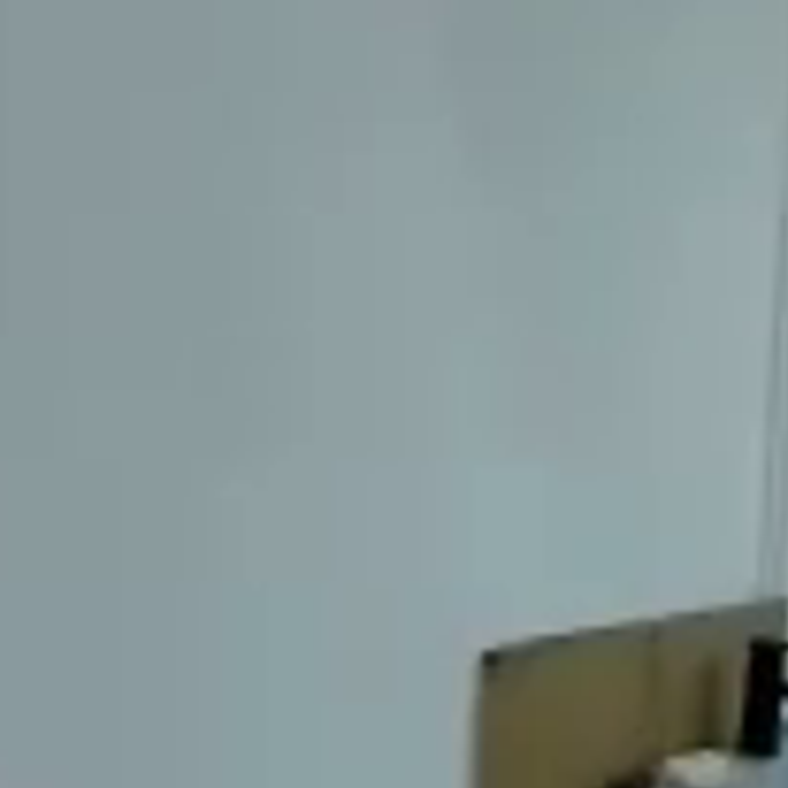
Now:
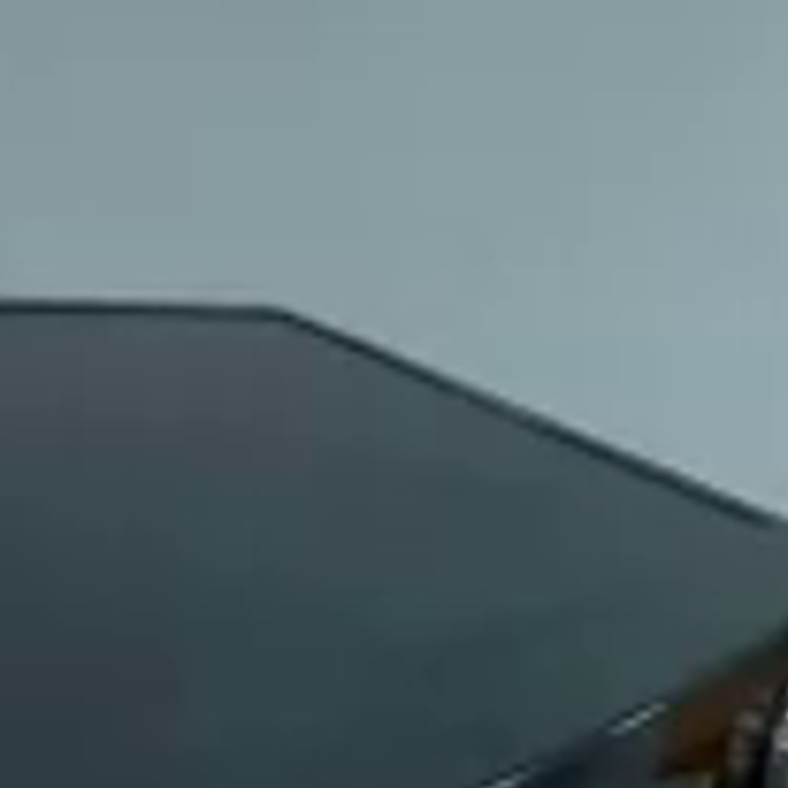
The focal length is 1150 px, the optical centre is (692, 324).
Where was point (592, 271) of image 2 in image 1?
[162, 520]
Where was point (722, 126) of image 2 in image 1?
[290, 323]
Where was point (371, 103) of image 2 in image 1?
out of view
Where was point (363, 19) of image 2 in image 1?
out of view
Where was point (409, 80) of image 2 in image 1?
out of view
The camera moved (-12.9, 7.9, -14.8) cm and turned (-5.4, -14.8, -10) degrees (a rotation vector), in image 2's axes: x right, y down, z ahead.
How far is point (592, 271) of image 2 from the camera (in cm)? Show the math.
Match in image 1: (162, 520)
Lens distortion: too large to triangulate
Depth by eye ≈ 131.2 cm
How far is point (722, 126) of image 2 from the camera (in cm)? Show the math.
Match in image 1: (290, 323)
Lens distortion: too large to triangulate
Depth by eye ≈ 136.8 cm
